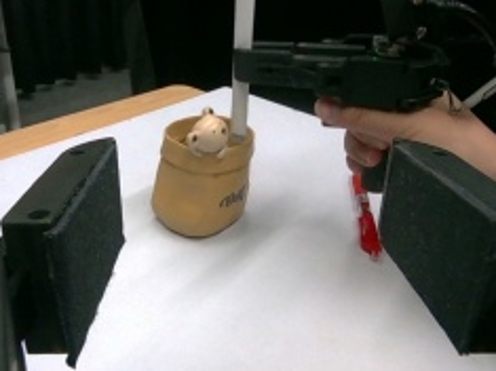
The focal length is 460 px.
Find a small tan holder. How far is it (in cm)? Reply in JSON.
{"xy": [199, 197], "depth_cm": 35.7}
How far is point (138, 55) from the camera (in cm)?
163.8
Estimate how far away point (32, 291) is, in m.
0.08
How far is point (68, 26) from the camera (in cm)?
245.4
